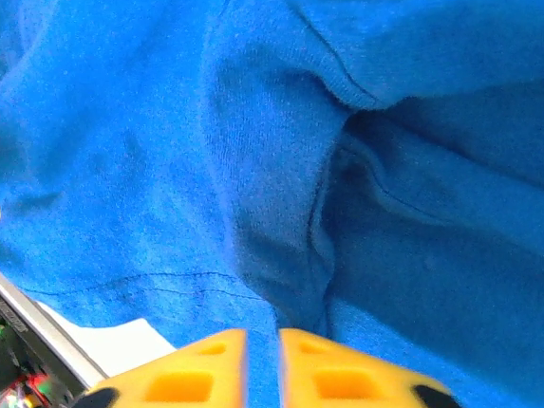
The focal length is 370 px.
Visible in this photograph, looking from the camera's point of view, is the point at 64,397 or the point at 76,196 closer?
the point at 76,196

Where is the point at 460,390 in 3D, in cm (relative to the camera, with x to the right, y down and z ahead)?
(4.7, 4.7, 9.4)

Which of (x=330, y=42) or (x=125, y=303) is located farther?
(x=125, y=303)

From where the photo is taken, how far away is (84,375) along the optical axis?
0.27m

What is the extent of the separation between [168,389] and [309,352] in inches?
1.14

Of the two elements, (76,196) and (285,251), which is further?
(76,196)

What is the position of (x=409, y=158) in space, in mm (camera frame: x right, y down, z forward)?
(30, -10, 81)

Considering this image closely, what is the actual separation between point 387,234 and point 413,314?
0.85 inches

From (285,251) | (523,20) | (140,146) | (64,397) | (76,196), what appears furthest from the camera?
(64,397)

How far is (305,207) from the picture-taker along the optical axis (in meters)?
0.09

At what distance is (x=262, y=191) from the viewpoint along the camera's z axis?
0.09 meters

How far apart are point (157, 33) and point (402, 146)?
7.6 centimetres

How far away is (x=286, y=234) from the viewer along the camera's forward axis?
0.09 metres

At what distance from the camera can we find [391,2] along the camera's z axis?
6.6cm

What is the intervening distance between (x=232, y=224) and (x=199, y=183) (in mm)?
23

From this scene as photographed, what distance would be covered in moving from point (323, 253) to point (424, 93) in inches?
1.71

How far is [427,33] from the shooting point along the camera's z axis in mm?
65

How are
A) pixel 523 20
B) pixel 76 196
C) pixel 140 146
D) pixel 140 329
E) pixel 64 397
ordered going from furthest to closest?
pixel 64 397, pixel 140 329, pixel 76 196, pixel 140 146, pixel 523 20

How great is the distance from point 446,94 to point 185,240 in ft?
0.29

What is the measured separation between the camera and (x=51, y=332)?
0.28 metres

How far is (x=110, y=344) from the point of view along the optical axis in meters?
0.22

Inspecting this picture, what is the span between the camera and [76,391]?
280 mm

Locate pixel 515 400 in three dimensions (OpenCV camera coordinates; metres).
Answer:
(0.056, 0.046, 0.088)
